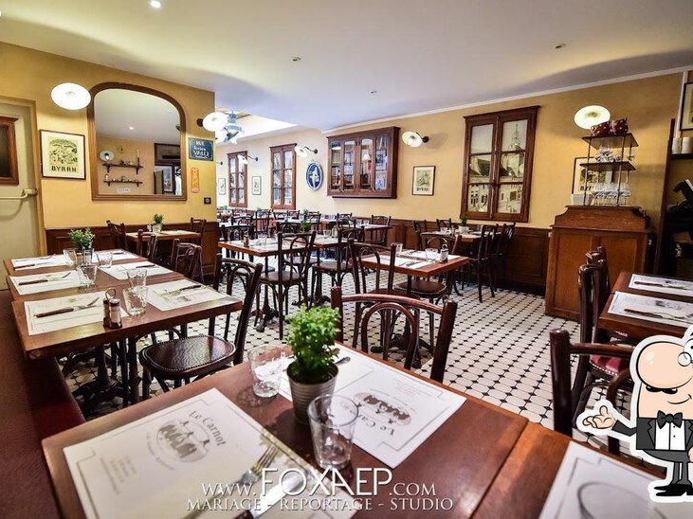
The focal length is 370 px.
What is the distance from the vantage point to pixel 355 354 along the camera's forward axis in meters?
1.17

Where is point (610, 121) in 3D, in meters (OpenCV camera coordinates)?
(2.78, -1.46, 4.19)

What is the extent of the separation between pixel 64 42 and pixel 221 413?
459 cm

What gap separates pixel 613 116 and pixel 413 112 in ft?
9.18

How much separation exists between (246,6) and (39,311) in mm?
2791

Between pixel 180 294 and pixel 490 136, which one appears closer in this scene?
pixel 180 294

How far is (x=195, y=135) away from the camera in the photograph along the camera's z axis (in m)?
5.10

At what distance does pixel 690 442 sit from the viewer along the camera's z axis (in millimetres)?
701

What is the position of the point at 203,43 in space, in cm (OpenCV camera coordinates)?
(-145, -218, 367)

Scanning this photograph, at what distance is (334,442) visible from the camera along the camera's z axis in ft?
2.39

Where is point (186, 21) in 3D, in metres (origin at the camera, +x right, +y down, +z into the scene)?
(-1.43, -2.12, 3.22)

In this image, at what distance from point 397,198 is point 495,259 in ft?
7.70

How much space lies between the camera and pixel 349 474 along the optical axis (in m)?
0.69

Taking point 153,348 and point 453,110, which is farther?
point 453,110

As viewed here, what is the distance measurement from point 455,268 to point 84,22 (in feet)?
12.8

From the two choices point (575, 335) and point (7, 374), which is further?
point (575, 335)

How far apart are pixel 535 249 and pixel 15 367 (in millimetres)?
5650

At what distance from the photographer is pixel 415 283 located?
3239mm

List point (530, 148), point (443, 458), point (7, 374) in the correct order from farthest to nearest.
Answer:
point (530, 148) > point (7, 374) > point (443, 458)

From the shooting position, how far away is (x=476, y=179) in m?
5.96

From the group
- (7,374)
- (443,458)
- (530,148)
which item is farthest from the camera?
(530,148)

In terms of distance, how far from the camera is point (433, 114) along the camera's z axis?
6.35 metres

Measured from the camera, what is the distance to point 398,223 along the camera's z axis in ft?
22.7
